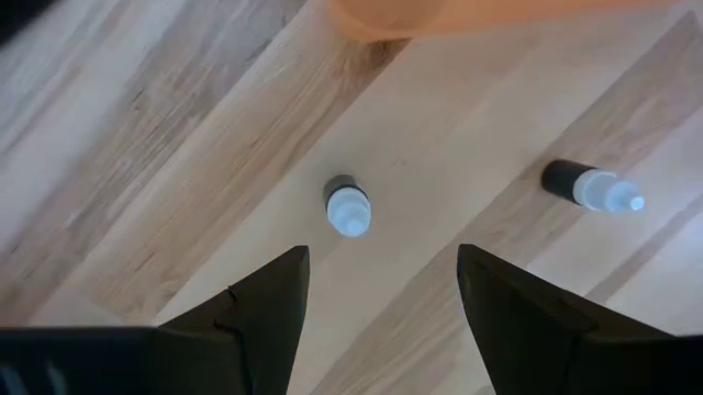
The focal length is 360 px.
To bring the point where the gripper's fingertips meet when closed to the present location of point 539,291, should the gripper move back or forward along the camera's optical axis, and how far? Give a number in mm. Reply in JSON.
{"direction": "back", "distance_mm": 37}

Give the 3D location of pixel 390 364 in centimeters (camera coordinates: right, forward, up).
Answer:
(2.2, 21.4, -9.9)

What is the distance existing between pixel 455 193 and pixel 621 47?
109 millimetres

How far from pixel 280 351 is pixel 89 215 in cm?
14.4

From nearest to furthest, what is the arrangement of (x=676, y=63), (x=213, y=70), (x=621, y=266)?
1. (x=213, y=70)
2. (x=676, y=63)
3. (x=621, y=266)

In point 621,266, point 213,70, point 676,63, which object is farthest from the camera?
point 621,266

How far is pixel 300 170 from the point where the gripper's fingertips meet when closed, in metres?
0.081

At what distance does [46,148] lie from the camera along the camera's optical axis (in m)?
0.158

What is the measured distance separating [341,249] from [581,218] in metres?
0.138

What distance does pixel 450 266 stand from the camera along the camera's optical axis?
7.84 inches

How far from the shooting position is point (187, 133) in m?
0.163

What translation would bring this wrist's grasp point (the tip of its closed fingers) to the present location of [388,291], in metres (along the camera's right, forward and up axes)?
(0.009, 0.090, -0.031)

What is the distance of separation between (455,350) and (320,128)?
156 mm

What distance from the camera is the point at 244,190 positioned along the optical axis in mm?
173

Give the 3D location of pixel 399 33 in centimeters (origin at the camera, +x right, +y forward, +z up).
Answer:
(2.1, 16.1, 7.6)

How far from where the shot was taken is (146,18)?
0.485ft

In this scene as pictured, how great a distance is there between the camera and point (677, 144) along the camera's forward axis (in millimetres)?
194

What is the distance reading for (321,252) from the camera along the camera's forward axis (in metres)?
0.188

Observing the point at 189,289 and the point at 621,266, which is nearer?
the point at 189,289

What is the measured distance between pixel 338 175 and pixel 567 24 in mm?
132

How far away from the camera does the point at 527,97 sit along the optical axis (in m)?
0.177

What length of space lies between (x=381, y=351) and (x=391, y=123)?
133mm

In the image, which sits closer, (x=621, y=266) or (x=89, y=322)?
(x=89, y=322)

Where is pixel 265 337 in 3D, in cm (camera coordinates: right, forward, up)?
(-1.7, 6.9, -2.7)

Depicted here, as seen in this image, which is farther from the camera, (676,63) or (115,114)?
(676,63)

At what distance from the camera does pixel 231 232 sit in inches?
7.04

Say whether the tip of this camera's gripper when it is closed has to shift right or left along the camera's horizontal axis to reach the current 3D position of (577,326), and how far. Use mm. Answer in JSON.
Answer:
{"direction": "right", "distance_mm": 27}
